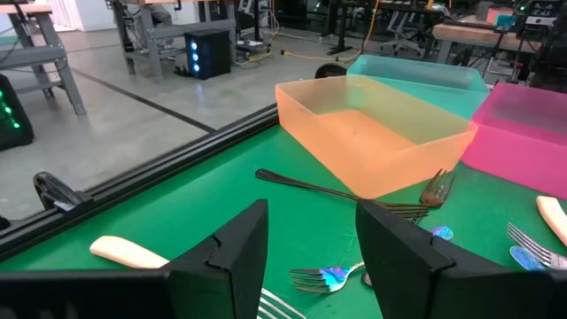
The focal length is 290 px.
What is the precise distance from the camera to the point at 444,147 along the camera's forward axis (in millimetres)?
346

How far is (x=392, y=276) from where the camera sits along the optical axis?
0.254 feet

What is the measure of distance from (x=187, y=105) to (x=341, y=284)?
8.855ft

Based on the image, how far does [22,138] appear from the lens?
2.00m

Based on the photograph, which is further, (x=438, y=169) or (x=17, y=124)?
(x=17, y=124)

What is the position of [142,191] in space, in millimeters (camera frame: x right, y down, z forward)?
(-172, 35, 340)

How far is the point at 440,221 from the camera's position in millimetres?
310

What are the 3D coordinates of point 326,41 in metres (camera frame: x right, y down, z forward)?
(0.701, -2.127, 5.020)

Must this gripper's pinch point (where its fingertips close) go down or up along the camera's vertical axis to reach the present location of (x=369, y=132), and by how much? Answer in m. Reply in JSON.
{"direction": "up", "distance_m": 0.070}

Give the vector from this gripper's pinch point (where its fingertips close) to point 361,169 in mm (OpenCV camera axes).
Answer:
(74, -11, 215)

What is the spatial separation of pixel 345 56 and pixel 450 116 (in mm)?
4105

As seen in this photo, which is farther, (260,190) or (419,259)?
(260,190)

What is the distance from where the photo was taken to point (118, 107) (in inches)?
101.63

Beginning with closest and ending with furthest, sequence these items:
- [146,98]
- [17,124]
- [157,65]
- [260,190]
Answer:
1. [260,190]
2. [17,124]
3. [146,98]
4. [157,65]

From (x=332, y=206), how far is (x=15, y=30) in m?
2.84

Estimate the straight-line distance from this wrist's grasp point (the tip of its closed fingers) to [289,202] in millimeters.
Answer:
226

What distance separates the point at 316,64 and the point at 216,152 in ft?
12.62

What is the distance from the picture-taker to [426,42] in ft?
11.23

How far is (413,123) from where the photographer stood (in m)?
0.46

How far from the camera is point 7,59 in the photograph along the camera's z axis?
2.00 meters

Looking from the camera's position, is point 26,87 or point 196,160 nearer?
point 196,160

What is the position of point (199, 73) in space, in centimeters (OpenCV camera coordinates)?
(-98.5, -101.3, 324.8)

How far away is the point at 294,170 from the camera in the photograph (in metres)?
0.39

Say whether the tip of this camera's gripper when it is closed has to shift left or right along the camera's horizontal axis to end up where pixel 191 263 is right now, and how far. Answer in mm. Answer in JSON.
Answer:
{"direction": "left", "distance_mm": 30}

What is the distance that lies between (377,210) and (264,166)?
12.06 inches

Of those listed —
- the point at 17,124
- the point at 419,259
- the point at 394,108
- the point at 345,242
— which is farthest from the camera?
the point at 17,124

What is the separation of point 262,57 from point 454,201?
13.356ft
